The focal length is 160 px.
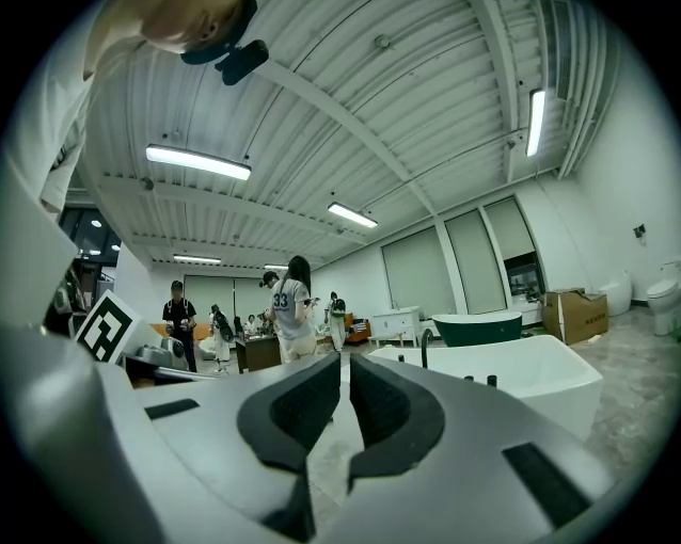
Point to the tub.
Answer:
[511,373]

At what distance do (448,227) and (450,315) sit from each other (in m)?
2.021

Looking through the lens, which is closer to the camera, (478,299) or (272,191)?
(272,191)

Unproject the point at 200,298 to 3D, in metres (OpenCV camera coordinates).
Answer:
(-4.484, 0.826, 4.188)

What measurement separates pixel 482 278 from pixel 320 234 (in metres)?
3.765

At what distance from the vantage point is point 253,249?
13.250ft

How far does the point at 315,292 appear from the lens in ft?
20.109

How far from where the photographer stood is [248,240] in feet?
11.796

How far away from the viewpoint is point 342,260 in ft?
17.679

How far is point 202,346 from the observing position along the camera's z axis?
3.348 metres

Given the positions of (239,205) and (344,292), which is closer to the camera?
(239,205)

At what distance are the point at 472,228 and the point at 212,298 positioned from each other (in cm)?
734.1

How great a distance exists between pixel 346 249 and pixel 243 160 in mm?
3748

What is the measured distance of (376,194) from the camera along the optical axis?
2725mm

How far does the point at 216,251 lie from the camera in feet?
11.198

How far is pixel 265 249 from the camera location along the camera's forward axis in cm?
424.2

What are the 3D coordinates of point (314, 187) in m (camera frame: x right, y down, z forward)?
(-0.415, -1.337, 2.356)

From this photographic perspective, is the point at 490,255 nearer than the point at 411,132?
No
